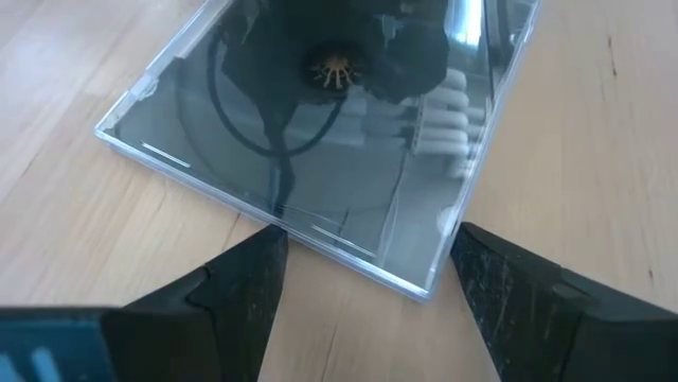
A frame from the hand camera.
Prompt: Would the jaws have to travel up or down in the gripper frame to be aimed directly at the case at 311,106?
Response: You'd move up.

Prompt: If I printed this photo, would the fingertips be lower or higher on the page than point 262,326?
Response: The fingertips are higher in the photo.

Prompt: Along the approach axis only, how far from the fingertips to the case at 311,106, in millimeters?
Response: About 35 mm, forward only.

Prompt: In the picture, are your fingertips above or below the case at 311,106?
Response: The fingertips appear below the case at 311,106 in the picture.

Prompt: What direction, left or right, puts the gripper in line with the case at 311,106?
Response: Left, as far as I can tell.

